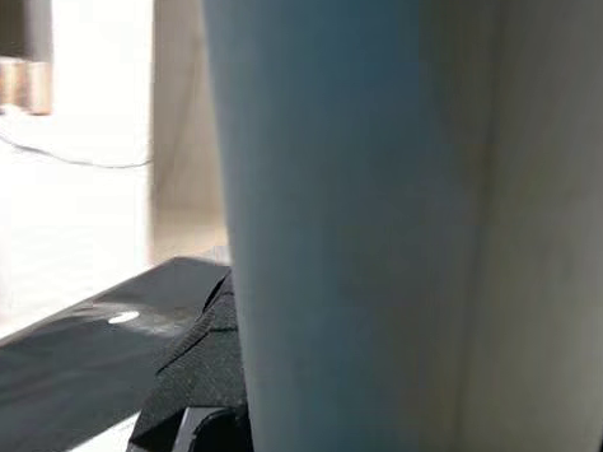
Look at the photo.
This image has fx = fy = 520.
Is the spot at pixel [398, 21] farther from the camera than the spot at pixel [258, 409], or is it the other way around? Answer: The spot at pixel [258, 409].
Where along the depth axis is the spot at pixel [428, 330], counting from the camera? Answer: ~53 mm.
i need the depth for the spot at pixel [484, 391] Answer: ~56 mm.
